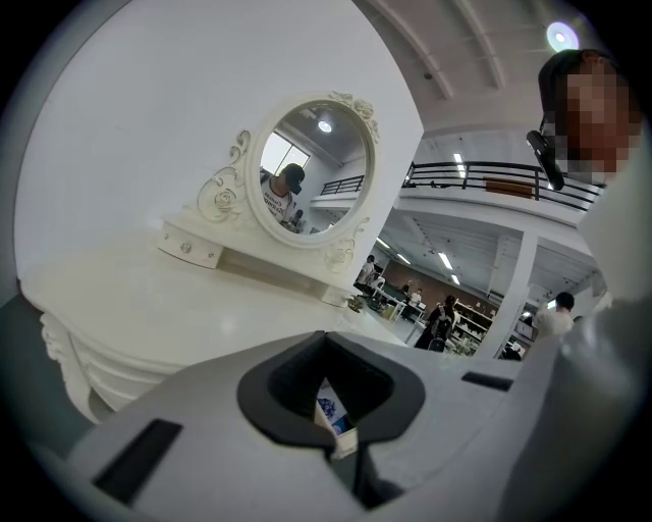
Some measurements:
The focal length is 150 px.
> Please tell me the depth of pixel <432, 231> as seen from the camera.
Pixel <432, 231> sits about 344.6 cm away.
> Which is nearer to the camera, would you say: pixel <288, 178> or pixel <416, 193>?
Pixel <288, 178> sits closer.
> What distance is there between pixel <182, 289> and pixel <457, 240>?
Straight line: 446.0 cm.
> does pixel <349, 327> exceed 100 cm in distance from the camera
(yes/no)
no
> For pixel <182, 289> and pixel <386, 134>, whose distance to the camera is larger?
It's pixel <386, 134>.
